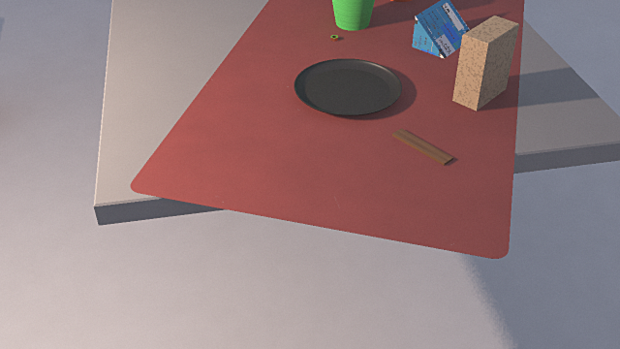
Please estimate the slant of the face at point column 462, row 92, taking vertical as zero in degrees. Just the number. 0
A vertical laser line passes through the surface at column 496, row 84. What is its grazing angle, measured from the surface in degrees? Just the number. 0
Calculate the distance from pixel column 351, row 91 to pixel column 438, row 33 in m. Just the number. 0.174
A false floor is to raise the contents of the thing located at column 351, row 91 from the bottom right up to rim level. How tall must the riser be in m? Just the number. 0.008
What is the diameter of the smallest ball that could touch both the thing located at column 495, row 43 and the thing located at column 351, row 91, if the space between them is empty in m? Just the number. 0.063
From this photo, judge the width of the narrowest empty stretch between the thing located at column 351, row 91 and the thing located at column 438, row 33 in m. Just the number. 0.084
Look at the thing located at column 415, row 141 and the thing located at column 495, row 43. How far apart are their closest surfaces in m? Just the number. 0.094
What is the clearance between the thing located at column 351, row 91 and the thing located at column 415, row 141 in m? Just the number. 0.036
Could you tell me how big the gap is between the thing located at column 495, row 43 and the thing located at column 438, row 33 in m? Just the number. 0.070
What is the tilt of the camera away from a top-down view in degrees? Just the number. 51
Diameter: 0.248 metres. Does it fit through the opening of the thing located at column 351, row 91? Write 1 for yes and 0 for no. 0
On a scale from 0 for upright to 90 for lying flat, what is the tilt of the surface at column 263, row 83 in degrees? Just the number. 90
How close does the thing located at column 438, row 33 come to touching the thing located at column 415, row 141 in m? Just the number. 0.186
